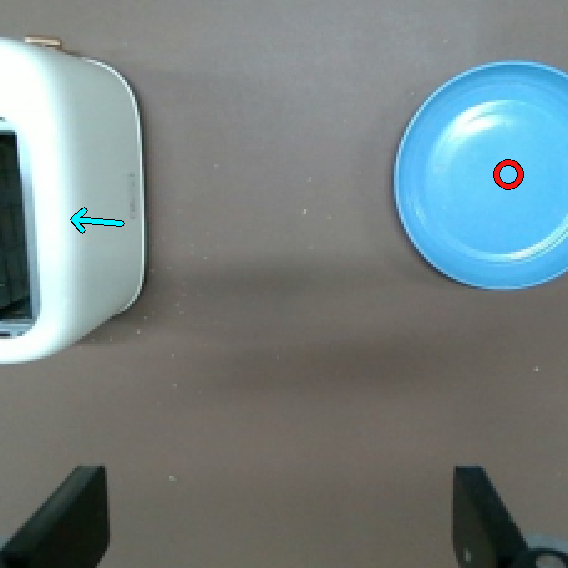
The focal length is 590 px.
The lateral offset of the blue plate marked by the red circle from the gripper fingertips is 18.0 cm right.
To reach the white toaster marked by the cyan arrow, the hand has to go left.
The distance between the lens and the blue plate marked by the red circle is 52.8 cm.
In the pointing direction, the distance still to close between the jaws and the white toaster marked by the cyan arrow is 23.9 cm.
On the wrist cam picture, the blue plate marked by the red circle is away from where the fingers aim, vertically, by 10.3 cm up.
